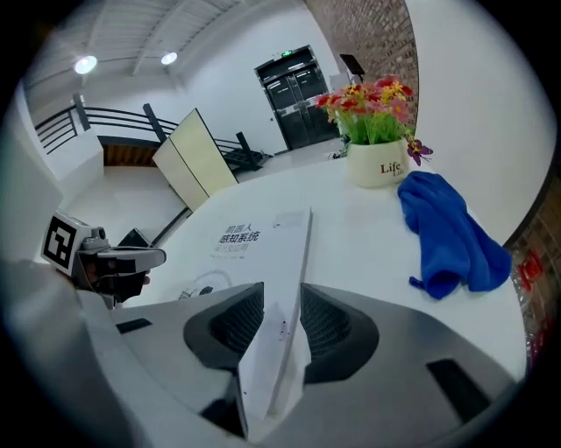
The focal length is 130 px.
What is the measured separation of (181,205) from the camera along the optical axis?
3901 millimetres

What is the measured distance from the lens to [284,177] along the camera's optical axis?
41.2cm

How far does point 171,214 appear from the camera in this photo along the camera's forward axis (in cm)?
355.6

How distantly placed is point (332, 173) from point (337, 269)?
25.6 cm

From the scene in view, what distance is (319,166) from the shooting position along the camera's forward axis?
0.379 meters

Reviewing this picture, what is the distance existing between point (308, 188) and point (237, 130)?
18.784ft

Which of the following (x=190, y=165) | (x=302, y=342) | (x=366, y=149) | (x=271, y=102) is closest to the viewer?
(x=302, y=342)

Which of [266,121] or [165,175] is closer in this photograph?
[165,175]

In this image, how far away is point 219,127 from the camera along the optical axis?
4425mm

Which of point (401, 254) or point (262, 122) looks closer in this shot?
point (401, 254)

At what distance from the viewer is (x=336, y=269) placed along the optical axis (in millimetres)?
150

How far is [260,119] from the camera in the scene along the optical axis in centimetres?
412.9

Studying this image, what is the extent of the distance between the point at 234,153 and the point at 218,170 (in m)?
2.623

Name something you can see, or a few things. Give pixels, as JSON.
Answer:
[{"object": "cover title", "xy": [238, 235]}]

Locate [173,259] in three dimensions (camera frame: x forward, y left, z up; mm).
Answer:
(303, 299, -109)

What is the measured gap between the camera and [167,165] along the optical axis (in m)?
2.267

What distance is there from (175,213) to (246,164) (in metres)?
2.888

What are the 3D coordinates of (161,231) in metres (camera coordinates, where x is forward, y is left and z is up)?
(3.214, 3.629, -0.333)
